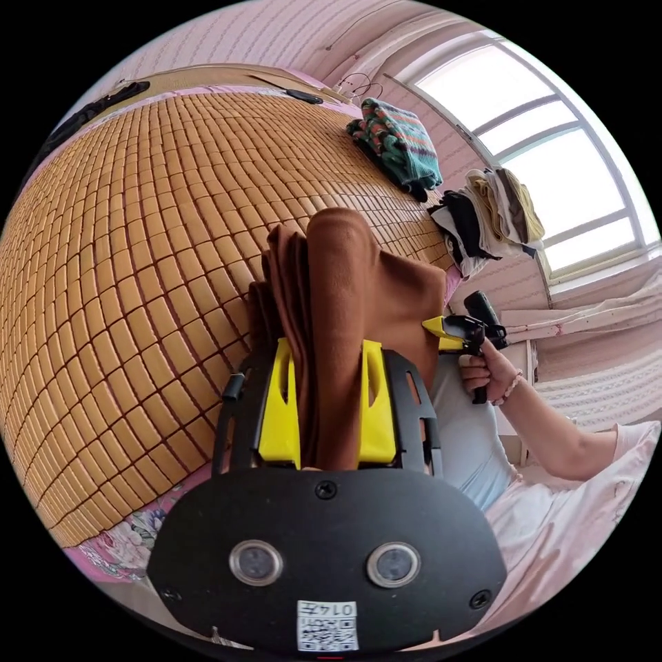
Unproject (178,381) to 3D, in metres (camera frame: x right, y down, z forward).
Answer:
(-0.142, 0.040, 0.142)

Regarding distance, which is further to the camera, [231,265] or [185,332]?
[231,265]

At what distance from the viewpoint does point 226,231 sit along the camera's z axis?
193 millimetres

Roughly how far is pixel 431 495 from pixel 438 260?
0.572 m

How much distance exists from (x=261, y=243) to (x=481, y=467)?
1.540 feet

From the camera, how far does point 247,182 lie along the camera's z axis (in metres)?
0.221

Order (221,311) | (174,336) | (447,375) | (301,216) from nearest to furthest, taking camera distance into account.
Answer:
(174,336) → (221,311) → (301,216) → (447,375)

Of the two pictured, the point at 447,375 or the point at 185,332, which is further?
the point at 447,375

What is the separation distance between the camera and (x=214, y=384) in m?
0.160

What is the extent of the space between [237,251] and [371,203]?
12.50 inches

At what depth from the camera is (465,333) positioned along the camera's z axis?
0.745ft

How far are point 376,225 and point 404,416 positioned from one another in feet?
1.250

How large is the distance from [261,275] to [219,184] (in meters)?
0.172

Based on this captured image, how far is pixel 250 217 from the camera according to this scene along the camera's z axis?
8.40 inches

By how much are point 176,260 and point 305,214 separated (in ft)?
0.629

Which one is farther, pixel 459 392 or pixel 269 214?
pixel 459 392

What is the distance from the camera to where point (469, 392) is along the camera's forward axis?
0.939 ft

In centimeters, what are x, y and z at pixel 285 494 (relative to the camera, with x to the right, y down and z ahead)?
(-1.4, 4.4, 4.3)

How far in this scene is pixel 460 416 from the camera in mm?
276

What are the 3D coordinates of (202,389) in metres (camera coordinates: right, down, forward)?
(-0.122, 0.047, 0.152)

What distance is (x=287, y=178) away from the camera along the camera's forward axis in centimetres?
25.9

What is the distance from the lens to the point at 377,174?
423 mm

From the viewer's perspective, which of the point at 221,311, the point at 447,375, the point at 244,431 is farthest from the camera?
the point at 447,375
